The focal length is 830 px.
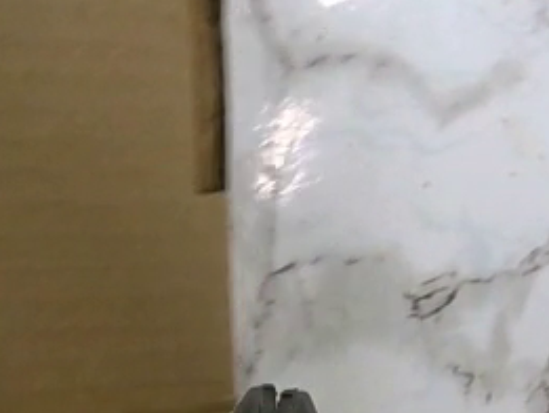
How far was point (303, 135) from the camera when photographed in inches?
6.70

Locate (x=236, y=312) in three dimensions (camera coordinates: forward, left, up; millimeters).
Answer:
(166, 8, -22)

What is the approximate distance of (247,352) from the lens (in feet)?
0.55

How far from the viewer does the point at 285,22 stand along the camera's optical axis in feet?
0.55

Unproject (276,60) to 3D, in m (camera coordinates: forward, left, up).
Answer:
(0.168, -0.001, 0.028)

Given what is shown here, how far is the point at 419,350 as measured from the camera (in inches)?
7.08

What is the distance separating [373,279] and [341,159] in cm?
2.6

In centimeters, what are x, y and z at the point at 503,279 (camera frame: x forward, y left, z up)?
(18.7, -5.3, -1.7)

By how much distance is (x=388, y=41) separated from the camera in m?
0.18

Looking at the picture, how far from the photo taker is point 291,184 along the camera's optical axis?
170 millimetres

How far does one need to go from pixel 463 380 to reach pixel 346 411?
3.0cm

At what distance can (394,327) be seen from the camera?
17.8 cm

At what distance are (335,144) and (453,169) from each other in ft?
0.09

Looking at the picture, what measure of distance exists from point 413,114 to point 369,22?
0.02 m

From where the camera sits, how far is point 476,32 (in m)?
0.18

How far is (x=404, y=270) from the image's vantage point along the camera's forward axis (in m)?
0.18
